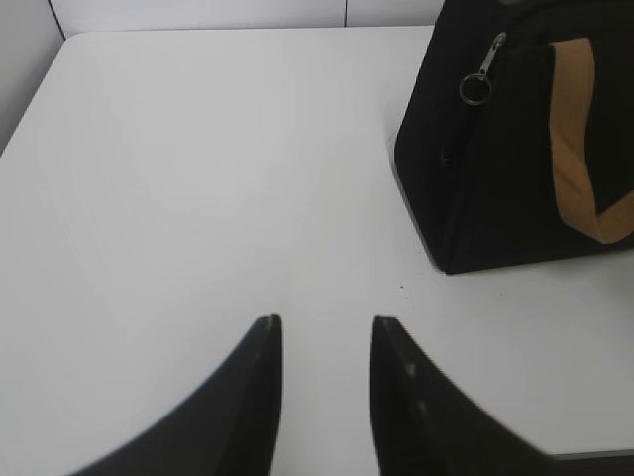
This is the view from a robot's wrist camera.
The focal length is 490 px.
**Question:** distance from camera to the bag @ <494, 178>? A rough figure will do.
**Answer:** 37 centimetres

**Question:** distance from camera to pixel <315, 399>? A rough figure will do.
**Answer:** 35 centimetres

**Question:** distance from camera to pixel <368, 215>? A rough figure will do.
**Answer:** 47 centimetres

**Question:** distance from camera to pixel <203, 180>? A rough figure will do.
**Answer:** 50 centimetres

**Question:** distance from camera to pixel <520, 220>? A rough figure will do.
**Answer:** 40 centimetres

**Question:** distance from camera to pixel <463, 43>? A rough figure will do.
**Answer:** 35 centimetres

